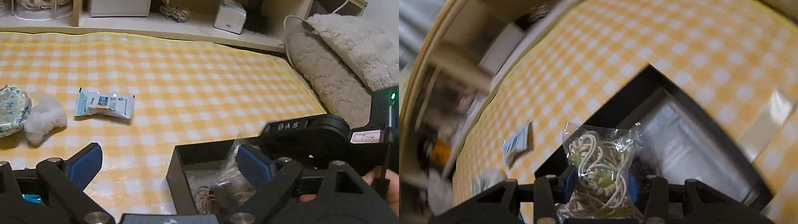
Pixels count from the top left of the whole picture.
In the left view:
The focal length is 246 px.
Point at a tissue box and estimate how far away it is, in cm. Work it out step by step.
Pixel: (231, 16)
Edge pixels: (217, 10), (246, 19)
Size in pixels = √((246 − 217)² + (19 − 10)²) = 30 px
True size ≈ 9.5 cm
Distance from the camera = focal length × true size / size in pixels = 246 × 9.5 / 30 = 77.9 cm
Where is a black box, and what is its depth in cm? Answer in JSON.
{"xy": [179, 170], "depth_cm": 28.2}
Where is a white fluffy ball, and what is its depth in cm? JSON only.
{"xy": [45, 119], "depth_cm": 31.7}
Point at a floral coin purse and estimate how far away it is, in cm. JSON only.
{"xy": [5, 112], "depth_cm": 28.9}
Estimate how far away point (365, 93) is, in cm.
50.6
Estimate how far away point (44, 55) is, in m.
0.478
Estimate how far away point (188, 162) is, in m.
0.324
